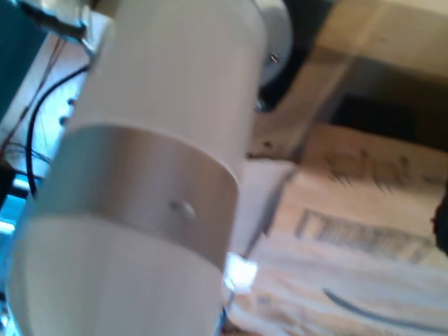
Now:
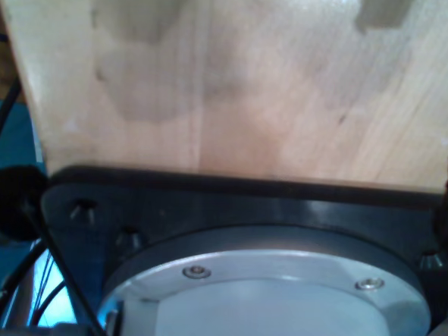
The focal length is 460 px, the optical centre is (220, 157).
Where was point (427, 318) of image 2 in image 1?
[296, 29]
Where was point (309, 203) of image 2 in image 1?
out of view
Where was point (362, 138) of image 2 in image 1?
out of view
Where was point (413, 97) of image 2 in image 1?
out of view
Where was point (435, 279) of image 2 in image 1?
[306, 6]
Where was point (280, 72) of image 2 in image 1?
out of view
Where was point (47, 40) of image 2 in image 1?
out of view
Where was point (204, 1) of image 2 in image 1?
out of view
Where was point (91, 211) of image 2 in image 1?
out of view
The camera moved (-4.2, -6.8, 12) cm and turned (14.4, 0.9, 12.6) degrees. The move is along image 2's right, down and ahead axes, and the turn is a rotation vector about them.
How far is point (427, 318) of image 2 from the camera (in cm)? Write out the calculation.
Match in image 1: (296, 29)
Lens distortion: small
Corrected for the turn = (296, 29) rotated by (-14.4, -0.9, -12.6) degrees = (270, 135)
Parallax in y = 135 - 318 = -183 px
Pixels from centre = 135 - 157 = -22 px
Depth = (focal length × move down - pixels from centre × move ahead) / parallax = (460 × (-6.8) - (-22) × 12) / (-183) = (-3128 - (-264)) / (-183) = -2864 / (-183) = 15.7 cm
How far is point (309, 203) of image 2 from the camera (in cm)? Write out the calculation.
Match in image 1: out of view, so can't triangulate
Depth ≈ 13.4 cm
